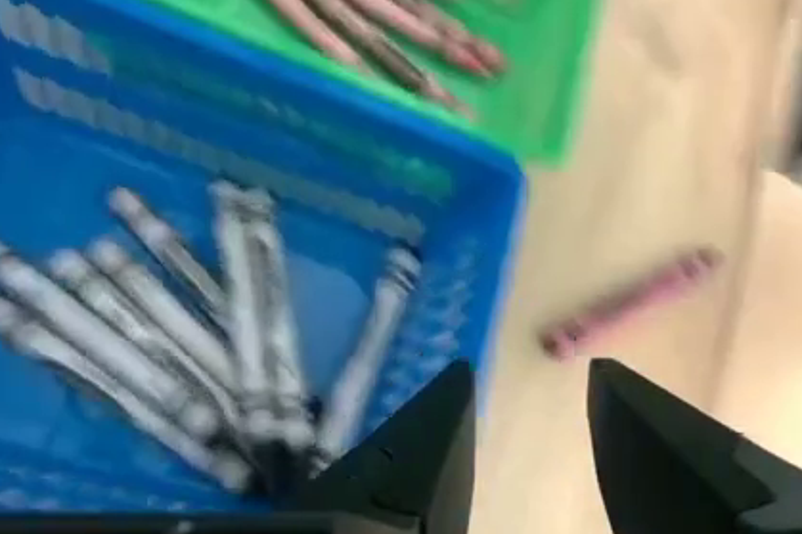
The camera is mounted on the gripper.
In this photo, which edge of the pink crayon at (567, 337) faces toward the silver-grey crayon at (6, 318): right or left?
left
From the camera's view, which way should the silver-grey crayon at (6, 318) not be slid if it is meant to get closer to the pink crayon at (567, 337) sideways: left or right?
left
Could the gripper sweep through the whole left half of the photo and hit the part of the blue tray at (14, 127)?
yes
